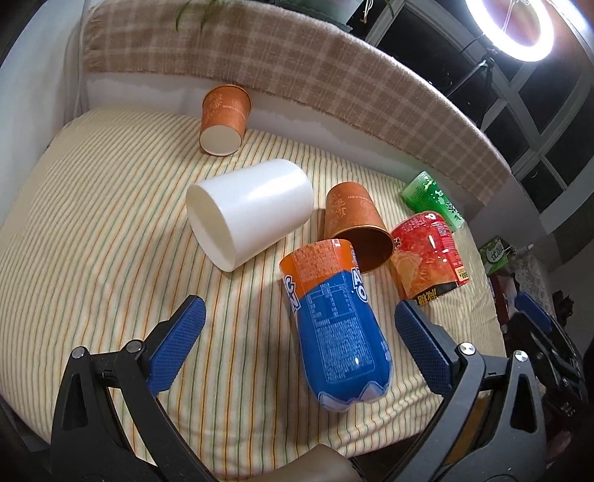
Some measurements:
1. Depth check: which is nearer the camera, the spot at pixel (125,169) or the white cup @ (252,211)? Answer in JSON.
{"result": "white cup @ (252,211)"}
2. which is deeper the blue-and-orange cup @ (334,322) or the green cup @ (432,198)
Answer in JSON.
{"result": "green cup"}
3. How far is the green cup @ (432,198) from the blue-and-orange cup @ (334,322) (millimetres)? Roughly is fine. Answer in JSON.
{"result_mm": 312}
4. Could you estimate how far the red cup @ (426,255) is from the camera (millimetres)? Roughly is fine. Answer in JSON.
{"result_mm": 217}
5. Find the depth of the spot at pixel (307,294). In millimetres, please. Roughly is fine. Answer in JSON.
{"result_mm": 152}
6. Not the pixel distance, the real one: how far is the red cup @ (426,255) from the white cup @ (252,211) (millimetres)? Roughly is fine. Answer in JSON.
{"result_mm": 184}
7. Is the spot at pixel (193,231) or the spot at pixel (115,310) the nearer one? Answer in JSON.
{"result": "spot at pixel (115,310)"}
